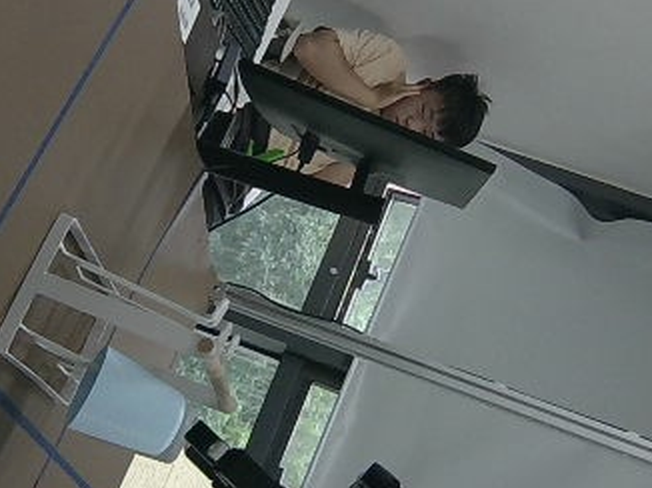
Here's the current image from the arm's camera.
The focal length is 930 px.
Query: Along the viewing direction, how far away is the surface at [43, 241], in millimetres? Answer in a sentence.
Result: Its depth is about 777 millimeters.
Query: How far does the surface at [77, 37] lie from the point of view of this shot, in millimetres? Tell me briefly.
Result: 707 millimeters from the camera.
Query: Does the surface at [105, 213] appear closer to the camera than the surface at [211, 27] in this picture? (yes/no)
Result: Yes
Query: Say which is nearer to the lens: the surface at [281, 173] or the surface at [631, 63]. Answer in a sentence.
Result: The surface at [281, 173] is closer.
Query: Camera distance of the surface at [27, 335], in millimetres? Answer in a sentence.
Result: Its depth is about 806 millimeters.
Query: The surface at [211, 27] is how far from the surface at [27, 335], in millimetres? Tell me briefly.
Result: 508 millimeters or so.
